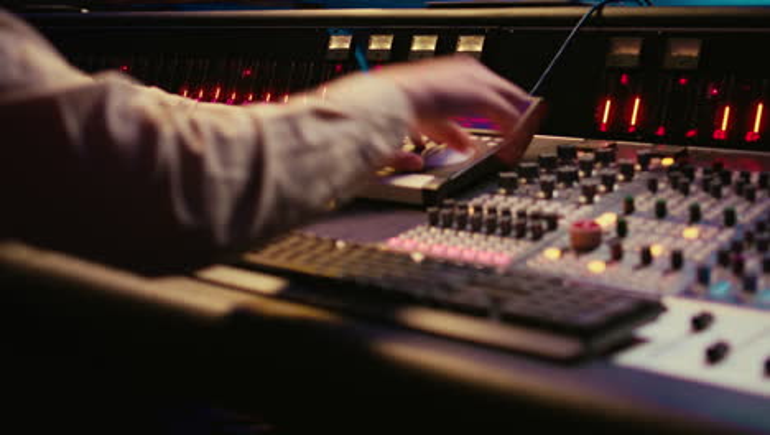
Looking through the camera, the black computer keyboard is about 116.6 cm away.
